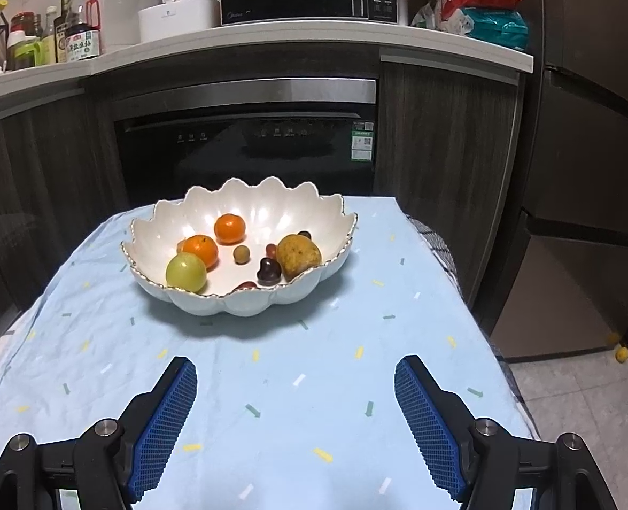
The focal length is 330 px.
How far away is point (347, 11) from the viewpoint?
24.39 inches

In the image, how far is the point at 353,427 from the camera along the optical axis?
0.227 meters

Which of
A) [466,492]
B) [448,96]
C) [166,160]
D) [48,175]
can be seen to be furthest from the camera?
[166,160]

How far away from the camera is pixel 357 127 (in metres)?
0.624

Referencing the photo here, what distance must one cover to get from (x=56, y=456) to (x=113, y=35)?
1.019m

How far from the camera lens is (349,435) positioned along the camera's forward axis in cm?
22.1

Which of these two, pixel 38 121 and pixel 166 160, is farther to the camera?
pixel 166 160

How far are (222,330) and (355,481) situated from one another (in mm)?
198

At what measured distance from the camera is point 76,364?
0.850 ft

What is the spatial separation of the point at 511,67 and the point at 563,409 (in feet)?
2.932

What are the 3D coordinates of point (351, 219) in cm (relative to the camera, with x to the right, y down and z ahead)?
(4.5, -4.2, 39.1)

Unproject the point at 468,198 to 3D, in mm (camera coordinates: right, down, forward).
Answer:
(355, -132, 691)

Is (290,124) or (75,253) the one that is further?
(290,124)

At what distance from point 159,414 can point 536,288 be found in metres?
0.834

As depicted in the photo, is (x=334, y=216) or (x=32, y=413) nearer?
(x=32, y=413)

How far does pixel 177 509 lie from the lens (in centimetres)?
15.9

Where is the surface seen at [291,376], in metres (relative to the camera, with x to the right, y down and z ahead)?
(-0.019, 0.106, 0.273)

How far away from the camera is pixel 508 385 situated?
0.244m

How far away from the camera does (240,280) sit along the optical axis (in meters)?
0.380

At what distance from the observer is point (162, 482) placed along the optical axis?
17.5cm

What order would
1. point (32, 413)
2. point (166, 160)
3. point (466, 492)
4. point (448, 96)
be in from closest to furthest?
point (466, 492) → point (32, 413) → point (448, 96) → point (166, 160)

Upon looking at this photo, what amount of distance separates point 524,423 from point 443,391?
0.207 meters

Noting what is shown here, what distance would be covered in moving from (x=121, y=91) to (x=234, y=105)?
0.885 ft
